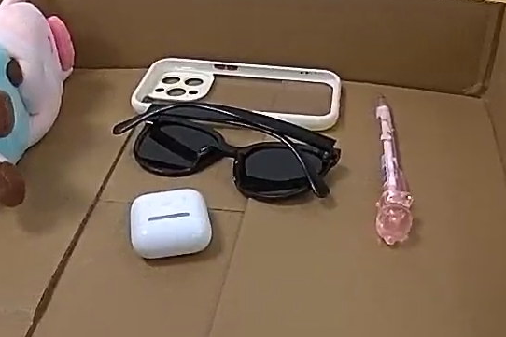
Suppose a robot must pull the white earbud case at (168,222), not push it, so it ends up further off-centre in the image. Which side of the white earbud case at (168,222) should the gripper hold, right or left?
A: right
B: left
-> B: left
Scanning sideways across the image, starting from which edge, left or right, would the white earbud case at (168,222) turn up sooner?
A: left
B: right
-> A: left
